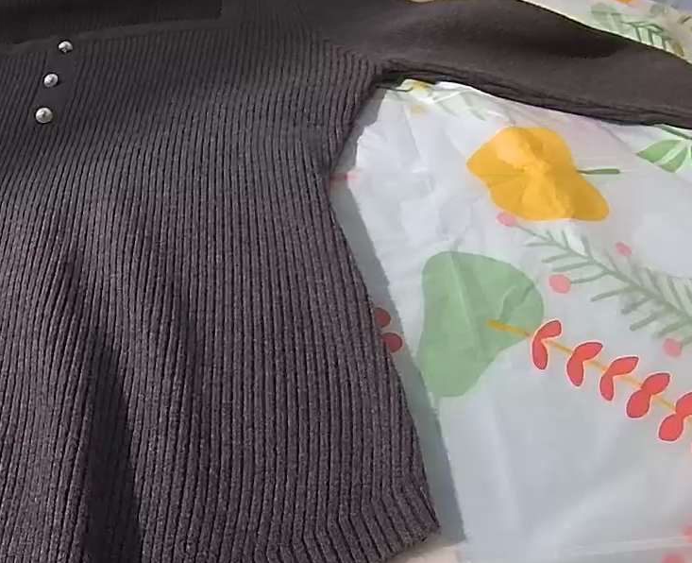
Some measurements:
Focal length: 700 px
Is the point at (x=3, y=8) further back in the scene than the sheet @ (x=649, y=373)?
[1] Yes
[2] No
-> 1
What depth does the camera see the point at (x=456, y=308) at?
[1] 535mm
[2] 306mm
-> 2
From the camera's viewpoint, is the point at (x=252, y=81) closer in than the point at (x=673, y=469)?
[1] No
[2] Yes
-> 1
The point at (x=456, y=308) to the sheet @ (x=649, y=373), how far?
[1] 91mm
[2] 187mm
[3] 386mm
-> 1
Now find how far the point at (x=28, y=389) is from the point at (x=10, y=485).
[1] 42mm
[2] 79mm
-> 1
